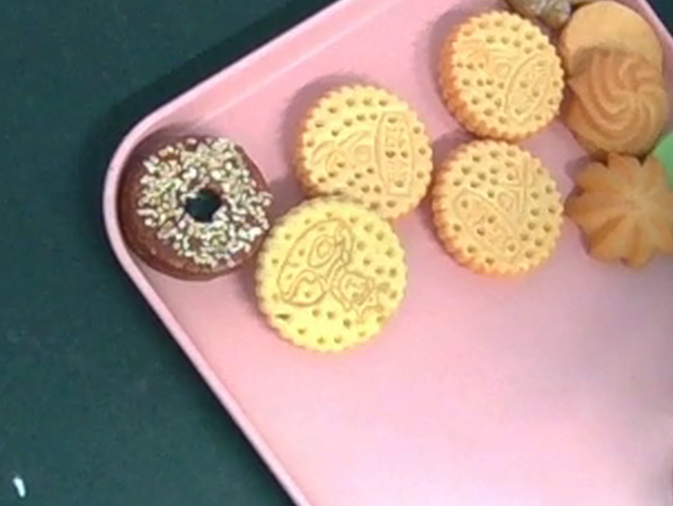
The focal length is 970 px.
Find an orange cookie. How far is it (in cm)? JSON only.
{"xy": [504, 79], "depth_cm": 34.0}
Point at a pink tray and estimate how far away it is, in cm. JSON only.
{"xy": [471, 442], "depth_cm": 31.5}
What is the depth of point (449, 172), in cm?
32.4
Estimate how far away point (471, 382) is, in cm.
32.0
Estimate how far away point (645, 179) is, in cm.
34.6
